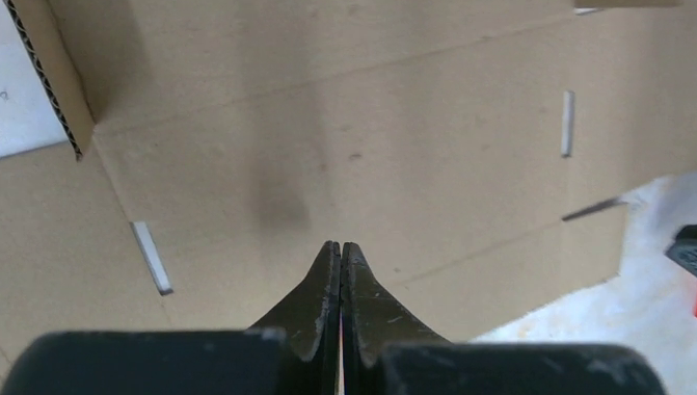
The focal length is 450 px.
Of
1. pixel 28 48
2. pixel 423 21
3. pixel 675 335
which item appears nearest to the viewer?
pixel 28 48

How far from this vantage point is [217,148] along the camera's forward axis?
0.474ft

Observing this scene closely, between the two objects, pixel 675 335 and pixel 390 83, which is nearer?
pixel 390 83

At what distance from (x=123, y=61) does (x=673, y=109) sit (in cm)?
23.7

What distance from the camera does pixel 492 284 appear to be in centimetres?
21.6

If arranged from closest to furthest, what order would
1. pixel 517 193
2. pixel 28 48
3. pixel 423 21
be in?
pixel 28 48, pixel 423 21, pixel 517 193

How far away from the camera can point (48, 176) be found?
0.425ft

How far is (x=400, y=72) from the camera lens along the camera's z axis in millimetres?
157

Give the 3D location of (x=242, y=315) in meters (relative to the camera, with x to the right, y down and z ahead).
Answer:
(-0.041, 0.045, 0.172)

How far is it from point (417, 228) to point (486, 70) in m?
0.067

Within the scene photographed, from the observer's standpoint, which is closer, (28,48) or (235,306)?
(28,48)

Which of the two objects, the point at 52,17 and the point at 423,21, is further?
the point at 423,21

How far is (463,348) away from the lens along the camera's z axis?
33mm

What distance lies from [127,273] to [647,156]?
23.8cm

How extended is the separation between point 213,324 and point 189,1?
11.3 centimetres

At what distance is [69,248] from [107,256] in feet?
0.037

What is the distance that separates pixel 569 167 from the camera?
20.5 cm

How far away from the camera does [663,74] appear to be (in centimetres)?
20.3

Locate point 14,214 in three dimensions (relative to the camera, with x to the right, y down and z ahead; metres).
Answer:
(-0.099, 0.005, 0.130)

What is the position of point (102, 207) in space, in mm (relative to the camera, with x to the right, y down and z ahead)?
(-77, 3, 138)

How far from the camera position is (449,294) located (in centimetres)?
20.8

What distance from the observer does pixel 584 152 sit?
204 millimetres

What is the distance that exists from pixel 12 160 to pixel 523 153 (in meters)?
0.182
